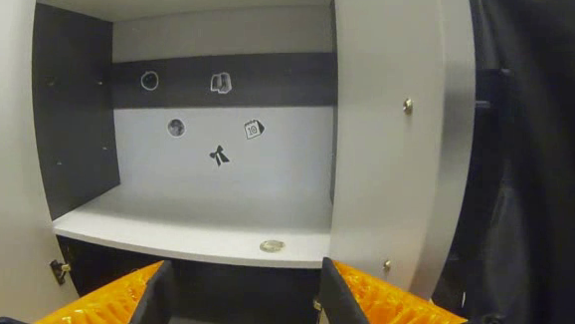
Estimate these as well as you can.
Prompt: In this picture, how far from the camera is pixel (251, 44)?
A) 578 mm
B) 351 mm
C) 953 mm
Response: A)

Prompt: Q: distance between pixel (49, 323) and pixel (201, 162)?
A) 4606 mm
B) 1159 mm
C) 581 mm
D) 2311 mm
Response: C)

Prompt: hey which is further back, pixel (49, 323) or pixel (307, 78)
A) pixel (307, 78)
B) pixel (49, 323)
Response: A)

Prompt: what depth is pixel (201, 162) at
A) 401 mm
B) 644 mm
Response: B)

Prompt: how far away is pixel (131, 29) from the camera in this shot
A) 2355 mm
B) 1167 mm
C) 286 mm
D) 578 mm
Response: D)

